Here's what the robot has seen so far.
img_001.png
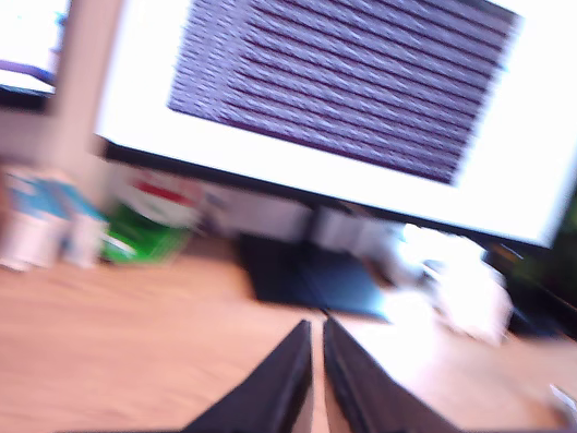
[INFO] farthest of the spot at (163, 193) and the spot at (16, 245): the spot at (163, 193)
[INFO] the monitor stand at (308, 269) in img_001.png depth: 59 centimetres
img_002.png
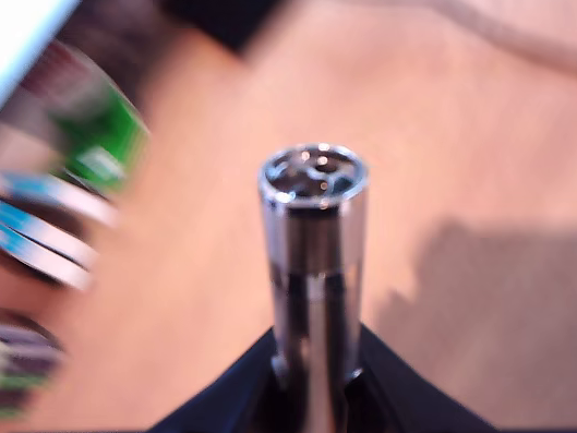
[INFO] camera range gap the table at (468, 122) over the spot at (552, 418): 5 centimetres
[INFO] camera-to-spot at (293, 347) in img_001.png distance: 11 centimetres
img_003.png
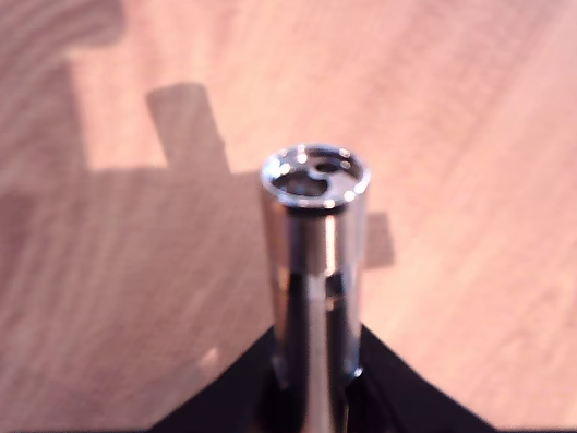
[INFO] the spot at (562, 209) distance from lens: 19 centimetres
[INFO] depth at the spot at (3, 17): 13 centimetres
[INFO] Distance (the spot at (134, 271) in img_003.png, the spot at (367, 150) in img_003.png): 8 centimetres
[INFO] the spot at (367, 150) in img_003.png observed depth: 16 centimetres
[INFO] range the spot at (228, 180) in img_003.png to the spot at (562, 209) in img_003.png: 13 centimetres
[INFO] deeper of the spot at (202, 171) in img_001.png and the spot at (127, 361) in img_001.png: the spot at (202, 171) in img_001.png
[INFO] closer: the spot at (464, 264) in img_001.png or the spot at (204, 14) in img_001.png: the spot at (204, 14) in img_001.png
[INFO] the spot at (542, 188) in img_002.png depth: 22 centimetres
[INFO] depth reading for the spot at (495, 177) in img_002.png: 23 centimetres
